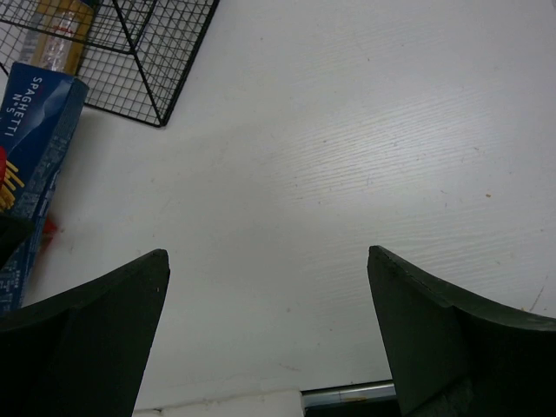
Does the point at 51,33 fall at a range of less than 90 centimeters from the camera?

Yes

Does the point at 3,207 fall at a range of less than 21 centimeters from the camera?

No

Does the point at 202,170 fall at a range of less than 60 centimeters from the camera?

Yes

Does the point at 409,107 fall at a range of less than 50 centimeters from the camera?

Yes

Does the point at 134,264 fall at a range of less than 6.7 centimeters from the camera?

No

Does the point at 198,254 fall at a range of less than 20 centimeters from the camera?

No

